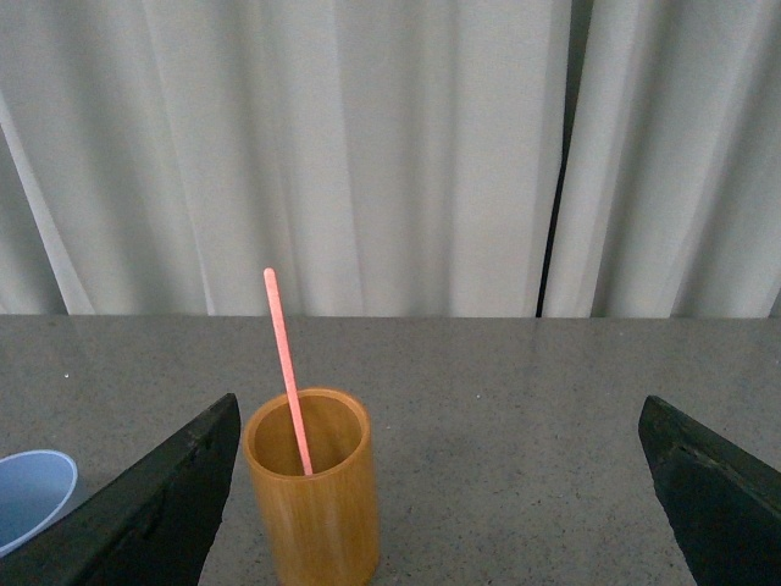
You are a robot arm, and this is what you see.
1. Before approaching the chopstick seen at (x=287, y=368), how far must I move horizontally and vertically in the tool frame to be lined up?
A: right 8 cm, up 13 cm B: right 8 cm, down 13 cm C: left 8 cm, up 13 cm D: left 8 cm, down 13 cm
D
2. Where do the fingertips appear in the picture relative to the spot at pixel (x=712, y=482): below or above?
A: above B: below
A
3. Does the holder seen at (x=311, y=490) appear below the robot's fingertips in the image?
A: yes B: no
A
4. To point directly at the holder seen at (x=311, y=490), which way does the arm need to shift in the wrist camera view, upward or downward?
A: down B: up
A
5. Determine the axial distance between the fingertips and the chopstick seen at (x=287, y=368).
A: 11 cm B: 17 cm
B
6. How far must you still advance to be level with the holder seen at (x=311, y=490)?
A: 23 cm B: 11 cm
B
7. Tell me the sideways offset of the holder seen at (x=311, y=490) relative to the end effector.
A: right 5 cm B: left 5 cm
B
